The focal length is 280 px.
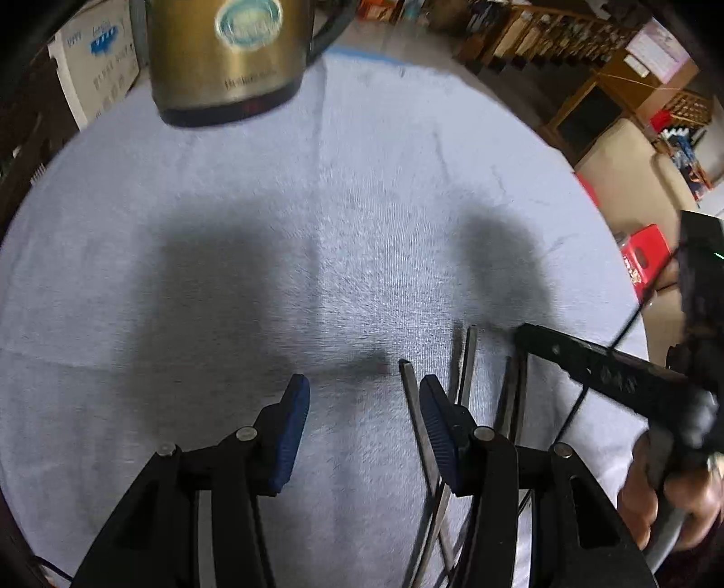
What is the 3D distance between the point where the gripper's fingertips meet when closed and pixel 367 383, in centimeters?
2.2

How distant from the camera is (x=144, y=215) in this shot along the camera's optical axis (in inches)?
5.83

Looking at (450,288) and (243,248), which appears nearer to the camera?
(243,248)

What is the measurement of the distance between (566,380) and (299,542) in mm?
238

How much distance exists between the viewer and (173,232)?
150 millimetres

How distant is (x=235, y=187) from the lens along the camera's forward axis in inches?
6.71

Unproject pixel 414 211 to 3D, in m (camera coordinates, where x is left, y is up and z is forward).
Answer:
(-0.040, 0.074, 0.197)

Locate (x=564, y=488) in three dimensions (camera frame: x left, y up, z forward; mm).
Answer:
(-53, -47, 46)

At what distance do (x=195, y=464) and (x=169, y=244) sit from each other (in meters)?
0.14

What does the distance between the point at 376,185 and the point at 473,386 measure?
161 millimetres

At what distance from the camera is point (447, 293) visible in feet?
0.60

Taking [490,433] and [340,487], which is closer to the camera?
[490,433]

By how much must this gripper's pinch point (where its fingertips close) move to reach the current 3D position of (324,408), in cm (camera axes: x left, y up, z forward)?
(1.9, -1.8, 1.2)

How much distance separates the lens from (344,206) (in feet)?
0.60

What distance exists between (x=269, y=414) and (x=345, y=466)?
72mm

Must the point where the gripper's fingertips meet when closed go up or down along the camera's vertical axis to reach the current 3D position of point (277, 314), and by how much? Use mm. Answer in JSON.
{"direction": "up", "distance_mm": 33}

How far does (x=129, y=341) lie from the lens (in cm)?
12.4

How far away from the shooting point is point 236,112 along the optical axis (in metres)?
0.18

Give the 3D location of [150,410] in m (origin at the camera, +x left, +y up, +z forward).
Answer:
(0.120, -0.057, 0.117)

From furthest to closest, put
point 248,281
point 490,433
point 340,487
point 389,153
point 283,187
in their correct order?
point 389,153 → point 283,187 → point 248,281 → point 340,487 → point 490,433

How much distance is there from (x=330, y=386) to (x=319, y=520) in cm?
8.0

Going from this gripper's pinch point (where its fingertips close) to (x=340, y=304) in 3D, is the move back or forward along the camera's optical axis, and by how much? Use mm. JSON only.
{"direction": "forward", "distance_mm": 32}

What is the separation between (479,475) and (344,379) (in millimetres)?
97

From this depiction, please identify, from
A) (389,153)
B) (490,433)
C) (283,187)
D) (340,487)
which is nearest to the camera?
(490,433)

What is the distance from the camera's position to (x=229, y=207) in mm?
164

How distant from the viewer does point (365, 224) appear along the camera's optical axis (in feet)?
0.60

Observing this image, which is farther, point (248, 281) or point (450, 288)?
point (450, 288)
